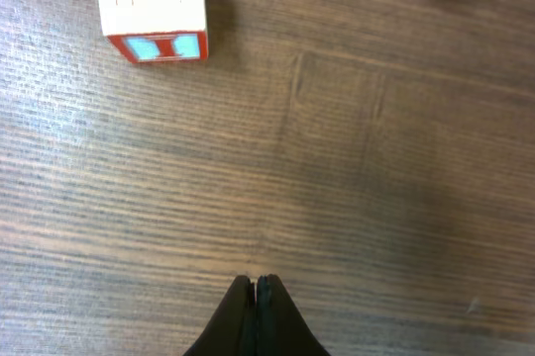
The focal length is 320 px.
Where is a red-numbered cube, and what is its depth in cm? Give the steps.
Location: (156, 29)
Endpoints: (103, 31), (206, 31)
Span in pixels = 206 − 103 = 103 px
Real span ≈ 3.0 cm
Depth = focal length × real span / span in pixels = 320 × 3.0 / 103 = 9.3 cm
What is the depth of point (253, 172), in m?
0.13
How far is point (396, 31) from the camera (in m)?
0.14
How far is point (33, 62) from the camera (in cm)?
11.7
